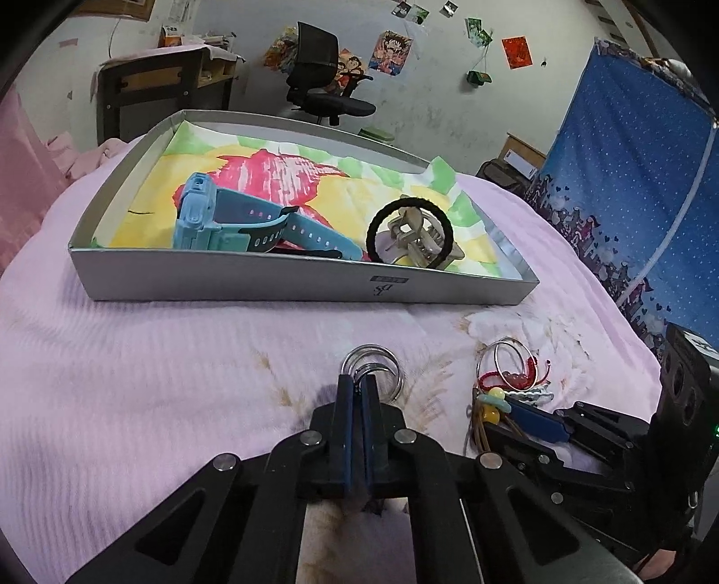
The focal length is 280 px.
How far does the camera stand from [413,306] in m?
0.173

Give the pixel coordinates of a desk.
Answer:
(166, 85)

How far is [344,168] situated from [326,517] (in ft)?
1.039

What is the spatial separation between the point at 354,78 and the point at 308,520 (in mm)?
2162

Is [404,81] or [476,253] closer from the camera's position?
[476,253]

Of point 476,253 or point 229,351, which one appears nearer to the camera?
point 229,351

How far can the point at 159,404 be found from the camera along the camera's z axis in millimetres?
77

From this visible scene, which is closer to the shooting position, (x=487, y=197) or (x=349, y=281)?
(x=349, y=281)

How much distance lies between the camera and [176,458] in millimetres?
66

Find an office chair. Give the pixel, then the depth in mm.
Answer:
(322, 76), 1256 mm

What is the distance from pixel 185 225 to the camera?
9.6 cm

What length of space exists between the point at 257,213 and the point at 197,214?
54mm

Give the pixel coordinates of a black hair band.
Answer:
[408, 234]

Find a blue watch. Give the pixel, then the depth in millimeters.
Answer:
(224, 225), 109 millimeters

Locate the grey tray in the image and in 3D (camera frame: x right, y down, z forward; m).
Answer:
[314, 287], at (-0.020, -0.013, 0.135)

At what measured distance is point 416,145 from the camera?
200.9 cm

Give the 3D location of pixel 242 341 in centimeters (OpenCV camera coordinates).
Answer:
(-4.8, 1.2, 11.0)

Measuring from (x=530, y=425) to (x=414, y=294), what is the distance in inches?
4.41

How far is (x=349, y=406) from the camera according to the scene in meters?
0.097

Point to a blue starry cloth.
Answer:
(629, 179)

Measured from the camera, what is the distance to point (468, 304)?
0.200 metres

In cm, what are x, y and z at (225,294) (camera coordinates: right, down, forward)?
(-6.1, -0.9, 11.9)

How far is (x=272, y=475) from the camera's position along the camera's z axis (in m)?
0.061
